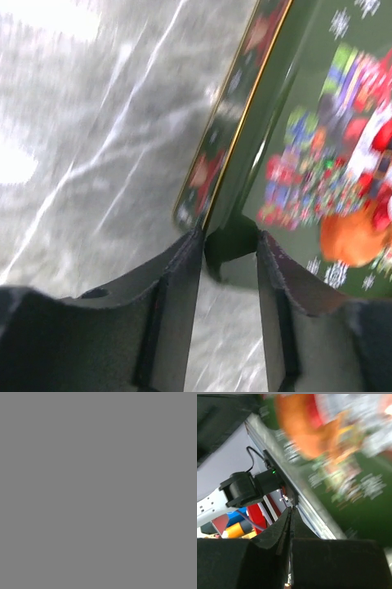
**Question:** Is the Santa lid at column 373, row 147 inside 0.056 meters of the manipulator's finger tips?
(A) Yes (B) No
**Answer:** (B)

